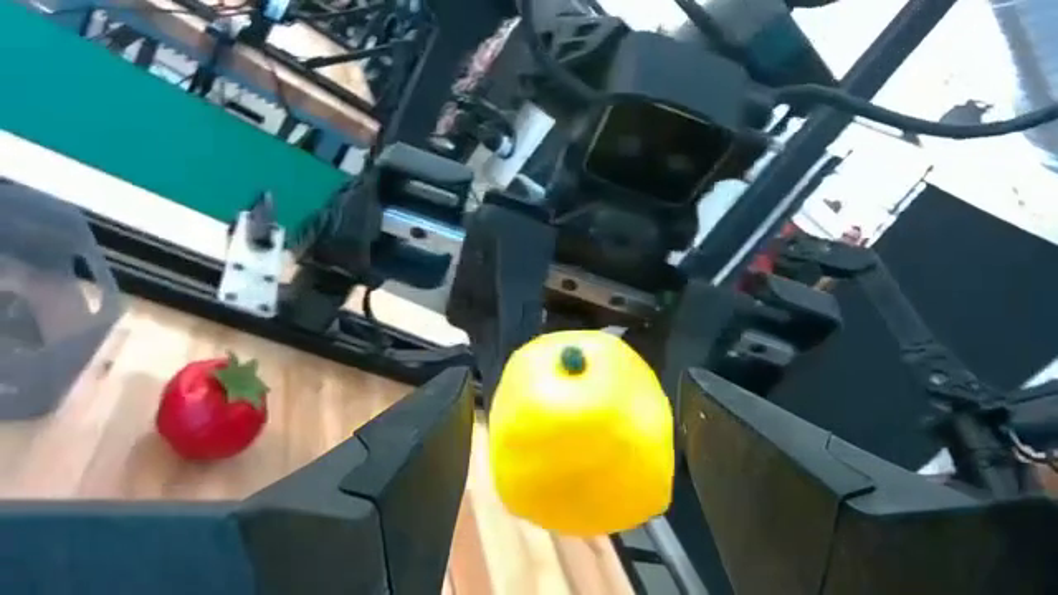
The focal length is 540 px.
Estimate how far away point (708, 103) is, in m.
0.172
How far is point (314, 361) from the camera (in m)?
0.528
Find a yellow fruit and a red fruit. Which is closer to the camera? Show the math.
Yellow fruit: at (582, 453), depth ≈ 12.2 cm
Red fruit: at (210, 420), depth ≈ 34.8 cm
Compare the depths: 12.2 < 34.8
Answer: yellow fruit
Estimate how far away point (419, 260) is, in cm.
21.9
